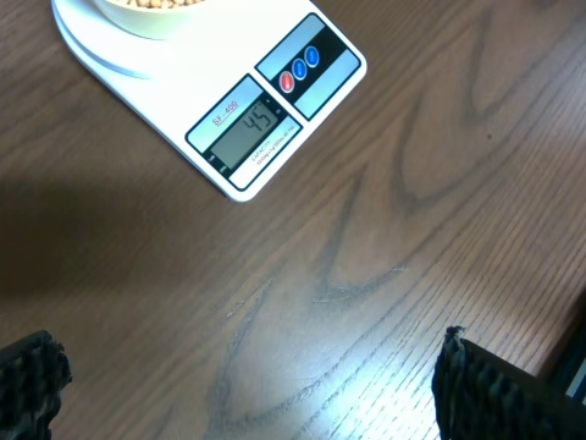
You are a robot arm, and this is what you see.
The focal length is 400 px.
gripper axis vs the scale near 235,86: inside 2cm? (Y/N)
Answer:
N
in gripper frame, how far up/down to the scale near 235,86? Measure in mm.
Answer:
up 34mm
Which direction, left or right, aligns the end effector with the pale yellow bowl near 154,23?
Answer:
left
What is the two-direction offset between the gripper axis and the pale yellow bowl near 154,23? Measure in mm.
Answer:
left 59mm, then up 74mm
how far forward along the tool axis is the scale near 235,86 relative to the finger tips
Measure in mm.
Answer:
221mm
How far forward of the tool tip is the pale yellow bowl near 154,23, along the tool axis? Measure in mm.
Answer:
193mm
